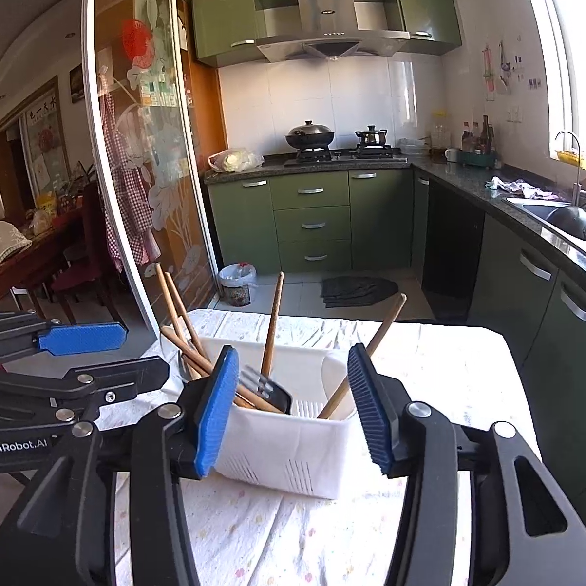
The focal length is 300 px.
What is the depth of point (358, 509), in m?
0.222
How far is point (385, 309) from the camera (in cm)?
170.0
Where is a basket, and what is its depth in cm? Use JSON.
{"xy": [298, 453], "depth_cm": 18.7}
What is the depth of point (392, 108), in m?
1.886
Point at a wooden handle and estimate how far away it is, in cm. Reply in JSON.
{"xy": [271, 343], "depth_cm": 21.5}
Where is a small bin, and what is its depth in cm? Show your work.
Pixel: (236, 277)
Edge pixels: (234, 264), (245, 305)
Span in pixels = sqrt((245 - 234)^2 + (305 - 264)^2) = 42 px
Real span ≈ 28.5 cm
Depth = focal length * real span / span in pixels = 300 * 28.5 / 42 = 203.6 cm
